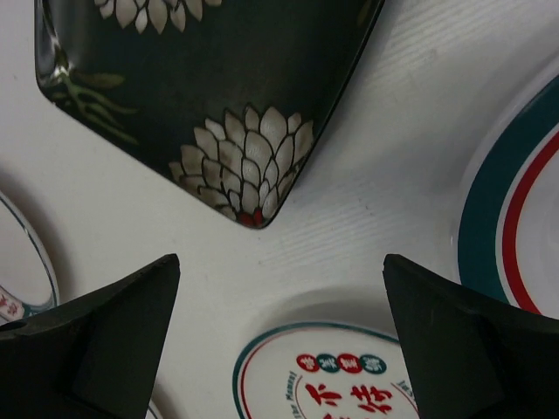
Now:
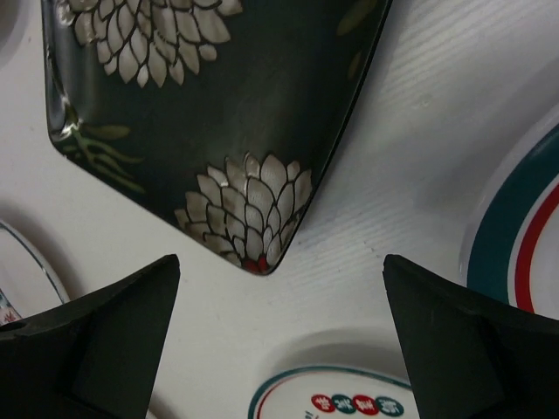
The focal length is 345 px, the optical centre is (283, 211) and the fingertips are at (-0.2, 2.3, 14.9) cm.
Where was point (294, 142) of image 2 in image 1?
[296, 93]
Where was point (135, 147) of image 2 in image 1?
[130, 97]
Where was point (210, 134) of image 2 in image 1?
[209, 85]
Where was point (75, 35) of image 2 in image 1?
out of view
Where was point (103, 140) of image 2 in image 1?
[95, 88]
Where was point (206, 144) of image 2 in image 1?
[205, 95]
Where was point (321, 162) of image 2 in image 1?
[323, 114]
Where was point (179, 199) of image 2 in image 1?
[174, 152]
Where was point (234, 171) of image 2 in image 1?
[232, 124]
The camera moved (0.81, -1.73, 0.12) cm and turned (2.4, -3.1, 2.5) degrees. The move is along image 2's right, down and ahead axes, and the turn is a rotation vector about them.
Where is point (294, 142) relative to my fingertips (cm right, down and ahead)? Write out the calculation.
Match in image 1: (296, 93)
Lens distortion: small
Without the rotation = (296, 93) rotated by (-2.4, 3.1, -2.5) degrees = (310, 108)
Shift in y = 108 − 142 = -34 px
Pixels from centre = 108 − 211 = -103 px
Depth = (focal length × move down − pixels from centre × move ahead) / shift = (345 × (-1.73) − (-103) × 0.12) / (-34) = (-596.85 − (-12.36)) / (-34) = -584.49 / (-34) = 17.2 cm
Right of the camera = (x − centre x) × depth / focal length = (294 − 283) × 17.2 / 345 = 0.5 cm
Down from the camera = (y − centre y) × depth / focal length = (142 − 211) × 17.2 / 345 = -3.4 cm
Offset = (right, down, depth) − fingertips = (0.5, -3.4, 17.2) − (-0.2, 2.3, 14.9) = (0.7, -5.7, 2.3) cm
Would the fingertips close on that exact spot? no
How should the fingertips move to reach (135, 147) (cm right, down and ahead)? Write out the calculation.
Match in image 1: (130, 97)
Lens distortion: small
Without the rotation = (130, 97) rotated by (-2.4, 3.1, -2.5) degrees = (149, 121)
Shift in y = 121 − 147 = -26 px
Pixels from centre = 121 − 211 = -90 px
Depth = (focal length × move down − pixels from centre × move ahead) / shift = (345 × (-1.73) − (-90) × 0.12) / (-26) = (-596.85 − (-10.8)) / (-26) = -586.05 / (-26) = 22.5 cm
Right of the camera = (x − centre x) × depth / focal length = (135 − 283) × 22.5 / 345 = -9.7 cm
Down from the camera = (y − centre y) × depth / focal length = (147 − 211) × 22.5 / 345 = -4.2 cm
Offset = (right, down, depth) − fingertips = (-9.7, -4.2, 22.5) − (-0.2, 2.3, 14.9) = (-9.5, -6.5, 7.6) cm
Would the fingertips close on that exact spot? no
